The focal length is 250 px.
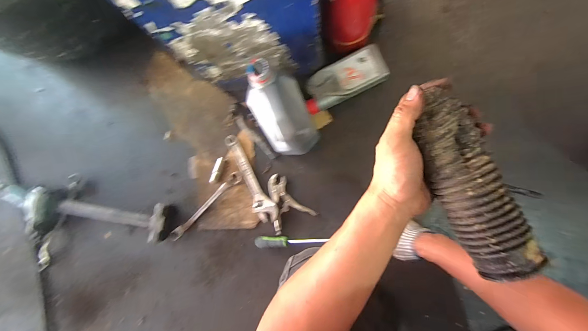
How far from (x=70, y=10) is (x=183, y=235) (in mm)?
705

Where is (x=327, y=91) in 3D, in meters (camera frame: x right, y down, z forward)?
(0.091, -0.203, 0.686)

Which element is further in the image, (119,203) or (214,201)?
(119,203)

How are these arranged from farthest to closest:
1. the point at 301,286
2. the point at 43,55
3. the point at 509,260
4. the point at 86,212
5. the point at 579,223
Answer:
1. the point at 86,212
2. the point at 43,55
3. the point at 579,223
4. the point at 301,286
5. the point at 509,260

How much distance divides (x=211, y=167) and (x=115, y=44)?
48.0 centimetres

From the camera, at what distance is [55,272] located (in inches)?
37.78

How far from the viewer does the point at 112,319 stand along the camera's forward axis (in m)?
0.88

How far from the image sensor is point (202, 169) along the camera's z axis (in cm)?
79.5

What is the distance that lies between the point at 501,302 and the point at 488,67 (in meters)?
0.63

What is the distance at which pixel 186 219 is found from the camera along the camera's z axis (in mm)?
794

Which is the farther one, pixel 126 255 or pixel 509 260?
pixel 126 255

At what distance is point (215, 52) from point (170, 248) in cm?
64.7

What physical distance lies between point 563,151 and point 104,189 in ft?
4.61

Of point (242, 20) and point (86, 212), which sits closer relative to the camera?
point (242, 20)

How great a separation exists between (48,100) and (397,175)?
117.2 centimetres

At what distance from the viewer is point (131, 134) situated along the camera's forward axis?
0.83 meters

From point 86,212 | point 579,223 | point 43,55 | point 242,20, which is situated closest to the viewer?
point 242,20

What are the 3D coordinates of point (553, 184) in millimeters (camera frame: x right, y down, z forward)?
(686, 50, 661)

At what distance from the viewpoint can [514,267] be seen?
0.794ft

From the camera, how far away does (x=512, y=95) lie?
0.69 m

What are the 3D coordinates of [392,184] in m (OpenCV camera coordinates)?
(0.106, 0.021, 0.270)

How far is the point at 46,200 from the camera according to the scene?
872 mm

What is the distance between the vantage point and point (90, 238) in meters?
0.94
